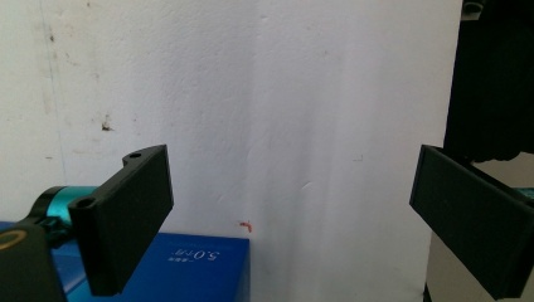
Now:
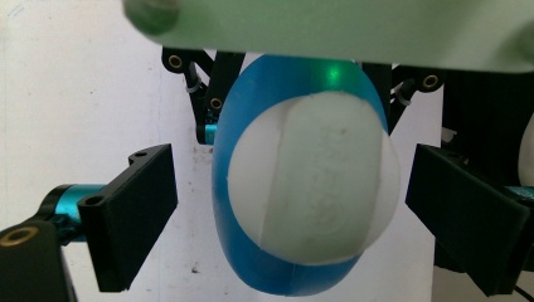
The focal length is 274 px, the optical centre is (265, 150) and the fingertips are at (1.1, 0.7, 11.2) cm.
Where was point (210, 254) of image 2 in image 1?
[124, 103]
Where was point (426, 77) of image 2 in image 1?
out of view
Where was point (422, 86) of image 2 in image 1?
out of view
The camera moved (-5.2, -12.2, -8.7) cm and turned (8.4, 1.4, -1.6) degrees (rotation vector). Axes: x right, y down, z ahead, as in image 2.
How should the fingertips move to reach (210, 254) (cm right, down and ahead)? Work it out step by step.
Match in image 1: (124, 103)
Lens distortion: small
Without the rotation = (124, 103) rotated by (-8.4, -1.4, 1.6) degrees = (118, 139)
Disparity in y = 139 − 254 = -115 px
Pixels from centre = 139 − 150 = -11 px
Depth = (focal length × move down − pixels from centre × move ahead) / disparity = (274 × (-12.2) − (-11) × (-8.7)) / (-115) = (-3342.8 − 95.7) / (-115) = -3438.5 / (-115) = 29.9 cm
Right of the camera ≈ -6.0 cm
Down from the camera ≈ 11.5 cm
Offset = (right, down, depth) − fingertips = (-6.0, 11.5, 29.9) − (1.1, 0.7, 11.2) = (-7.1, 10.8, 18.7) cm
Between the fingers? no
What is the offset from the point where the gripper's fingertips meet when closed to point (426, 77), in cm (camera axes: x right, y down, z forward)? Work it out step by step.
Match in image 1: out of view, so can't triangulate
Depth by eye ≈ 14.0 cm
Right of the camera = (x − centre x) × depth / focal length = (426 − 265) × 14.0 / 274 = 8.2 cm
Down from the camera = (y − centre y) × depth / focal length = (77 − 150) × 14.0 / 274 = -3.7 cm
Offset = (right, down, depth) − fingertips = (8.2, -3.7, 14.0) − (1.1, 0.7, 11.2) = (7.1, -4.4, 2.8) cm
Between the fingers? no
